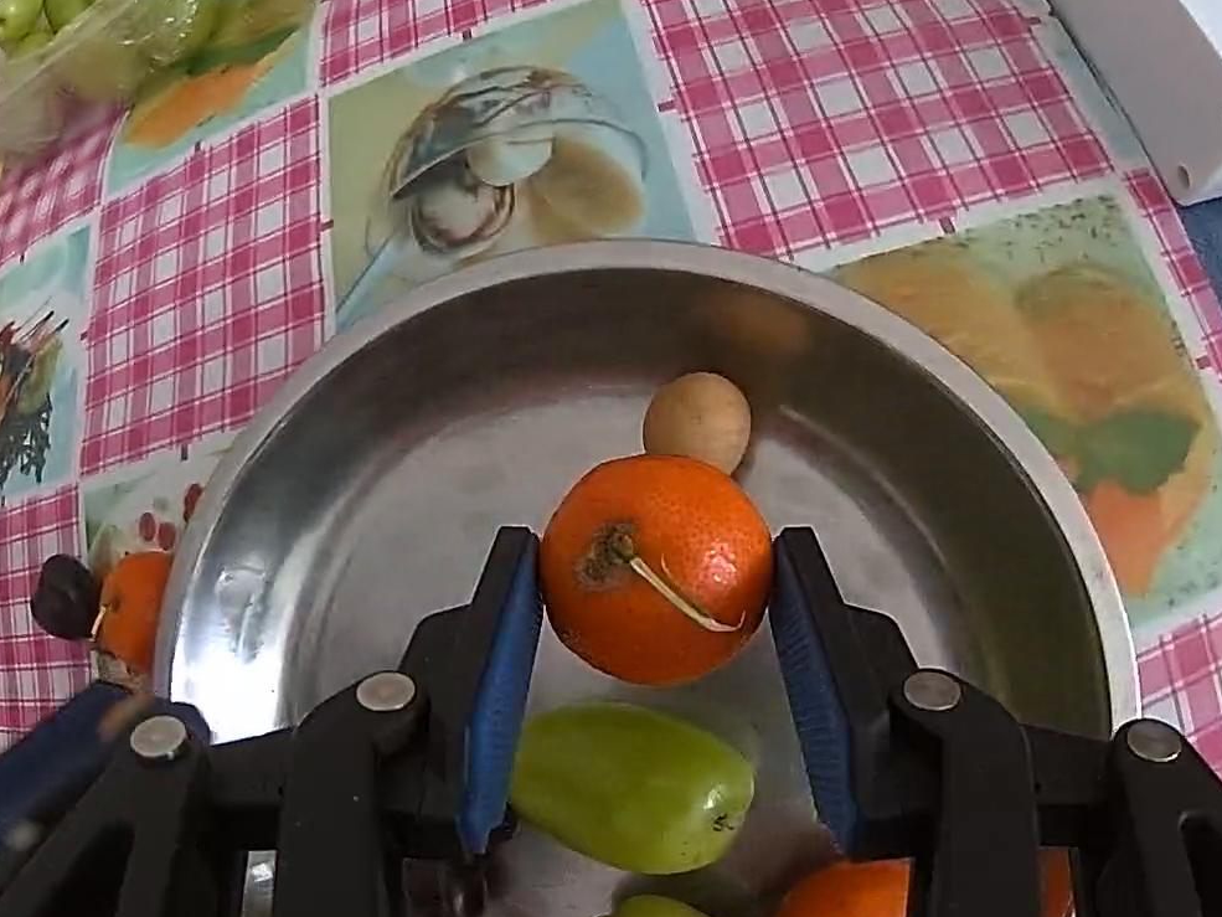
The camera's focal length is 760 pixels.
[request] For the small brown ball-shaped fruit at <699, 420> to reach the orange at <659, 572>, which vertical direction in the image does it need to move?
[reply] Down.
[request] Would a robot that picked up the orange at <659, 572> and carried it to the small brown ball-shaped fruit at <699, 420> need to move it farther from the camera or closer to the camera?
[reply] Farther.
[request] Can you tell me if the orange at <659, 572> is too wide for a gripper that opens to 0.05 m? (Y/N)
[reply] N.
